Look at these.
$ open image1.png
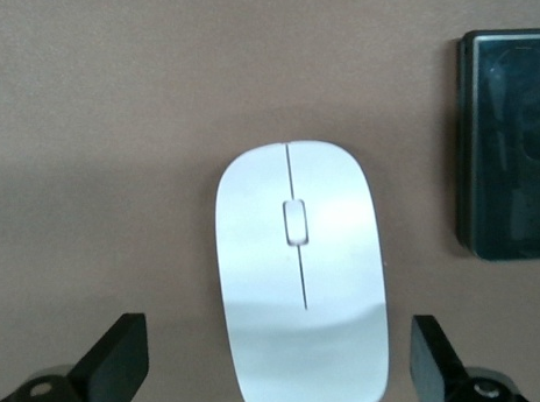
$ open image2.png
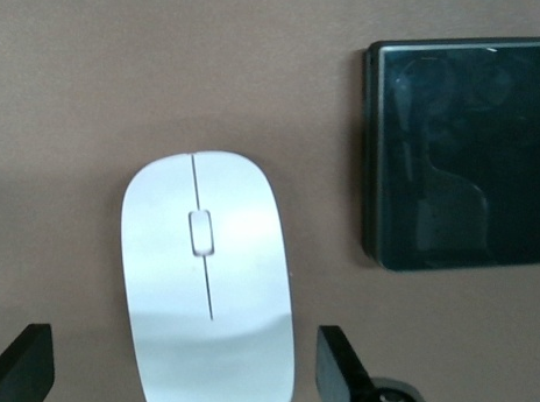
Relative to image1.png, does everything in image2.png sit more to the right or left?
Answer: left
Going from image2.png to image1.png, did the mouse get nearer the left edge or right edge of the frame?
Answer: right edge
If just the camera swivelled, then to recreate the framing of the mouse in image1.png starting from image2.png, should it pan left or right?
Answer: left
